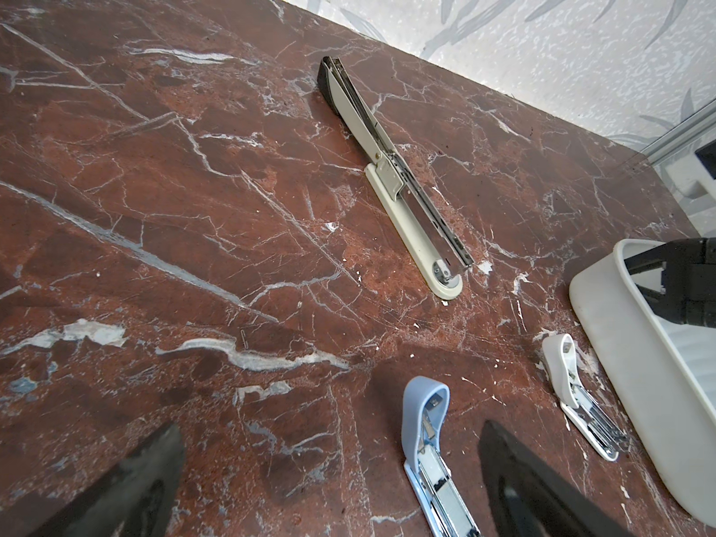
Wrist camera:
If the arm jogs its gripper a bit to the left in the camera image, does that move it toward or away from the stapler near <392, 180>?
away from
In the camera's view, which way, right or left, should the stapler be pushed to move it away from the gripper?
right
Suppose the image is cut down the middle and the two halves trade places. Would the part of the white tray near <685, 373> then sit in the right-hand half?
no
